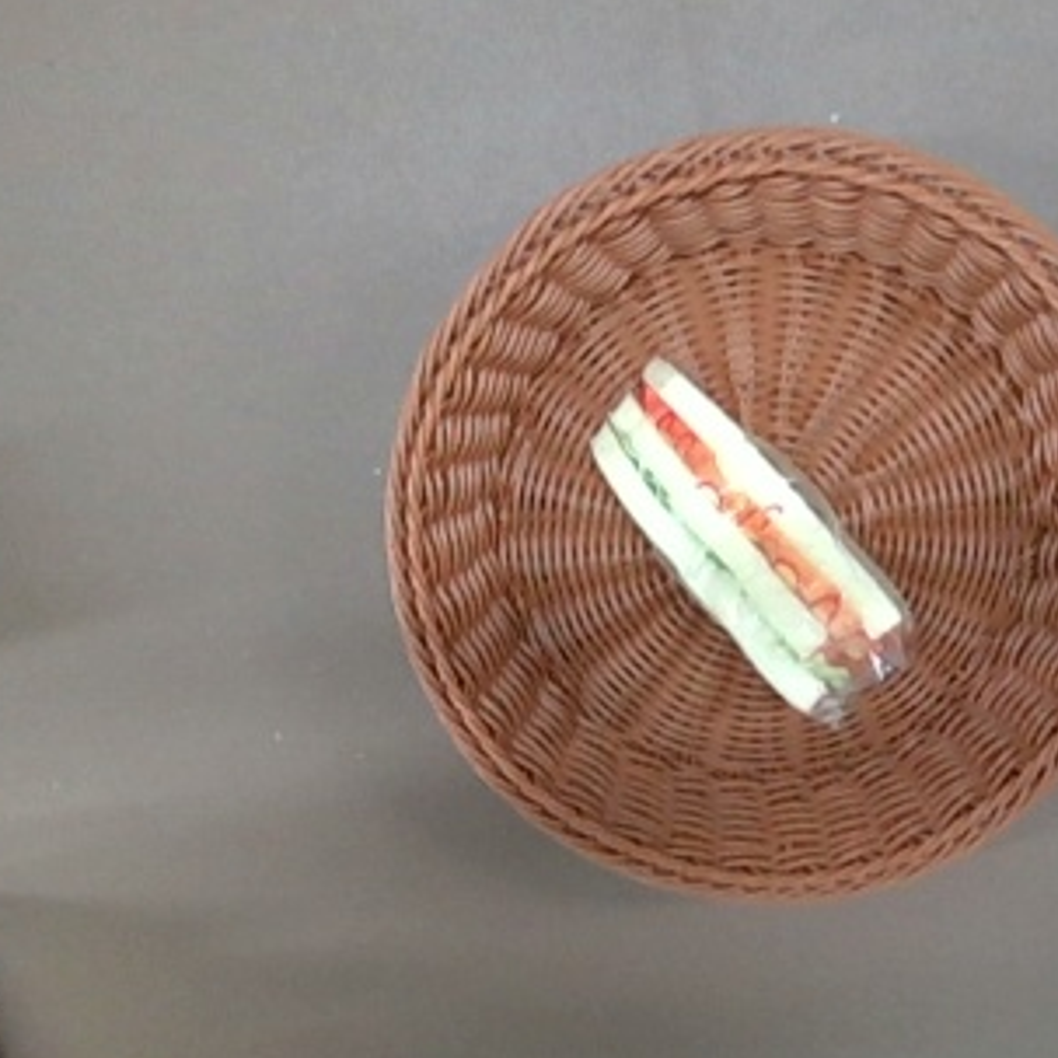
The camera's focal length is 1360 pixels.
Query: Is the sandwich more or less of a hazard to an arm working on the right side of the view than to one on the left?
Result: More.
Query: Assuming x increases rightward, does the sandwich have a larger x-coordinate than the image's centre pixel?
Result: Yes.
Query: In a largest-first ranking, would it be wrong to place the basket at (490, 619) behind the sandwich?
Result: Yes.
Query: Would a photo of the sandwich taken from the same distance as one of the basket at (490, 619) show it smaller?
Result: Yes.
